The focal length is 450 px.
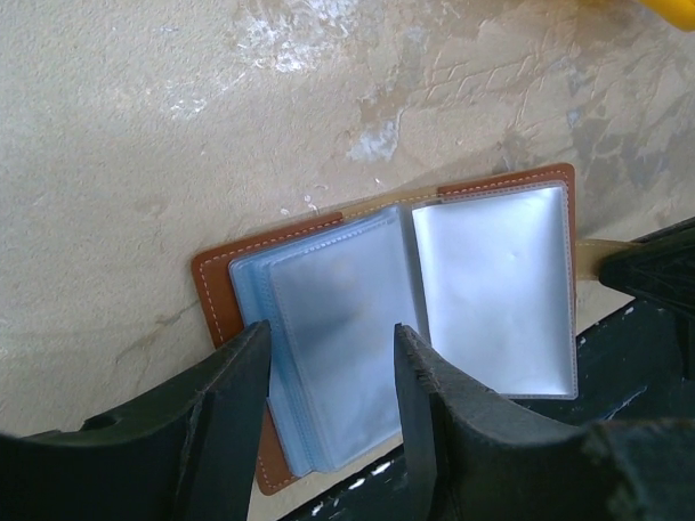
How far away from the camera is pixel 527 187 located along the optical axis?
176 mm

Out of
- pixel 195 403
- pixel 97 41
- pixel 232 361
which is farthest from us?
pixel 97 41

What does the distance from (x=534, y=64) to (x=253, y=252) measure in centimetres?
15.1

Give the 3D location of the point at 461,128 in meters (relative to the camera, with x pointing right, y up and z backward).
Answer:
(0.049, 0.056, -0.188)

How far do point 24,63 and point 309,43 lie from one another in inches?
3.31

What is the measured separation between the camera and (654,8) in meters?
0.186

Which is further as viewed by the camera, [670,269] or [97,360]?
[670,269]

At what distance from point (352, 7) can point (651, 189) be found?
0.684 feet

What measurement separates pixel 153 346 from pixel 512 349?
143mm

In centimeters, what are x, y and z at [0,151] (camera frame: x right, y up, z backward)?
(-9.6, 3.0, -12.3)

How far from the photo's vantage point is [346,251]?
0.535 feet

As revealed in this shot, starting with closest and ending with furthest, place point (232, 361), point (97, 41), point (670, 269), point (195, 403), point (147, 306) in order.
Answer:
point (195, 403)
point (232, 361)
point (97, 41)
point (147, 306)
point (670, 269)

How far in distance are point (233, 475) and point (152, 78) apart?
0.377 ft

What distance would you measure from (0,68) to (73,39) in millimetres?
20

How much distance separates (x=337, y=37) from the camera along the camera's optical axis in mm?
157

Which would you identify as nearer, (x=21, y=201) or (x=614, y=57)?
(x=21, y=201)

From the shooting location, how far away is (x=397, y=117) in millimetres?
174

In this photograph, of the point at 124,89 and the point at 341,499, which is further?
the point at 341,499

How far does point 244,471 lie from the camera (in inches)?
4.33

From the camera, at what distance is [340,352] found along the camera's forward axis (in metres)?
0.172

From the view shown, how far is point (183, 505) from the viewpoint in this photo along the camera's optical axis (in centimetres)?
7.0

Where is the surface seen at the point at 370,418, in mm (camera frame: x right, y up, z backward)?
(9, -66, -185)

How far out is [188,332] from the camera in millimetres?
157
